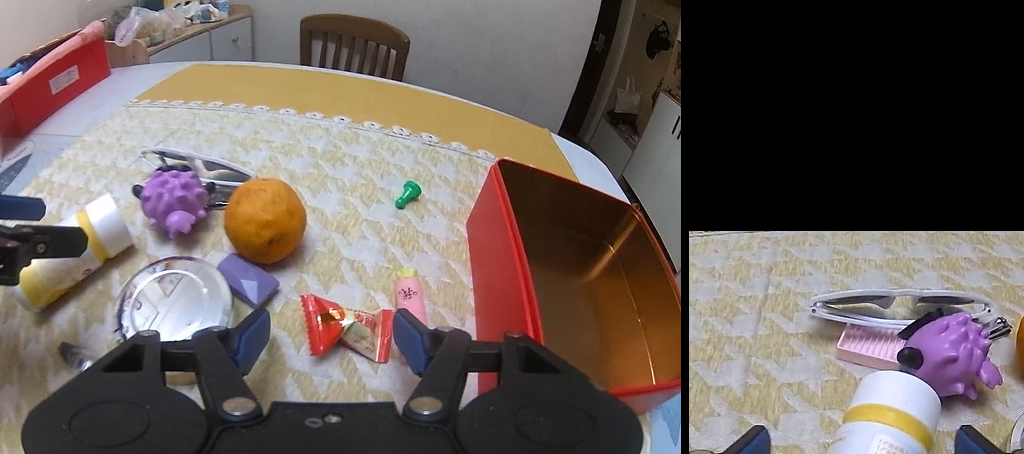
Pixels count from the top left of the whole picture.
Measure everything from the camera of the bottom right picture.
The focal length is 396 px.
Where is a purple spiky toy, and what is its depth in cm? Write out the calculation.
Pixel: (952, 355)
Edges: (932, 312), (957, 395)
Size in pixels = sqrt((957 - 932)**2 + (395 - 312)**2) = 87 px
Actual size ~ 4.9 cm
Depth = focal length * actual size / size in pixels = 396 * 4.9 / 87 = 22.3 cm
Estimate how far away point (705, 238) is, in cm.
35.1
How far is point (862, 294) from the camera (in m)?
0.254
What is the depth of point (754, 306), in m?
0.284
